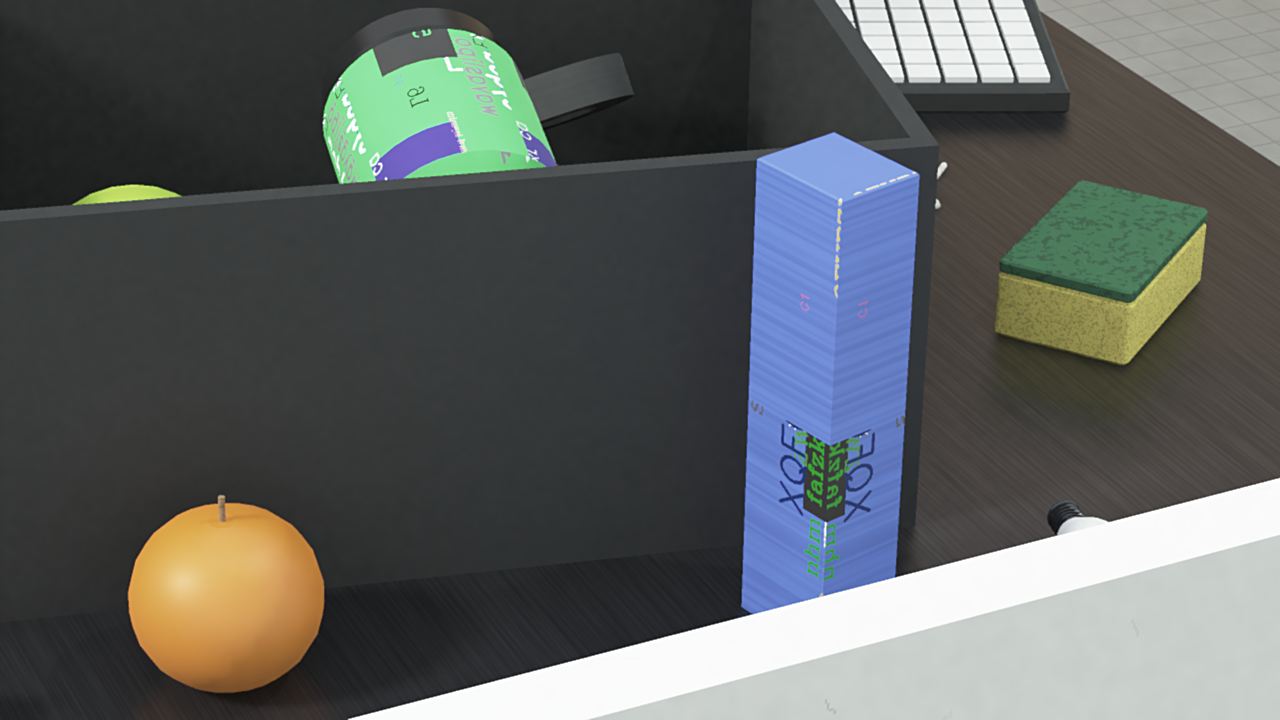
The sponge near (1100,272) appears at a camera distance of 1.44 m.
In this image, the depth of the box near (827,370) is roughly 1.18 m.
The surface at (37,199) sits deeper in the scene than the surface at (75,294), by 0.25 m.
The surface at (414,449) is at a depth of 1.25 m.
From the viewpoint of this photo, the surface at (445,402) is 1.24 m away.
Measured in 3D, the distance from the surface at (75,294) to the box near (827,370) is 0.28 m.
